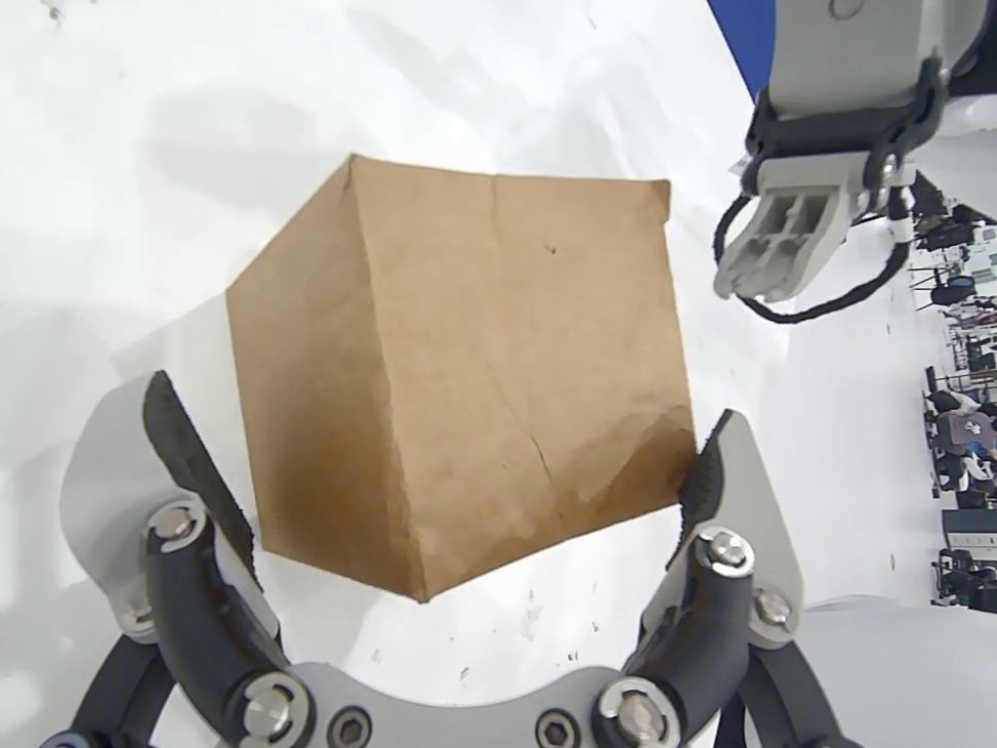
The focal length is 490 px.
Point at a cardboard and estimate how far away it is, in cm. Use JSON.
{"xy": [461, 372], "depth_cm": 9.3}
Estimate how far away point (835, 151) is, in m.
0.13
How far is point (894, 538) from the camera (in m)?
3.75
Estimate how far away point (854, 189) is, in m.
0.12
